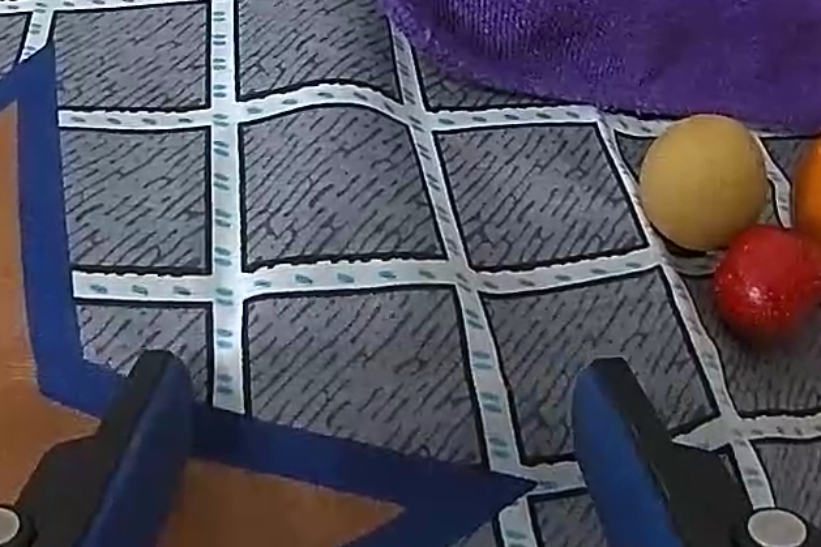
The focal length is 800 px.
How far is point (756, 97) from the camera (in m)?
0.170
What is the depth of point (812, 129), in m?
0.177
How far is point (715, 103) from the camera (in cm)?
17.1
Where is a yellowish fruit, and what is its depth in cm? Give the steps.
Location: (706, 171)
Endpoints: (704, 115), (704, 250)
Apparent size = 250 − 115 = 135 px
Actual size ≈ 2.6 cm
Depth = focal length × actual size / apparent size = 800 × 2.6 / 135 = 15.4 cm
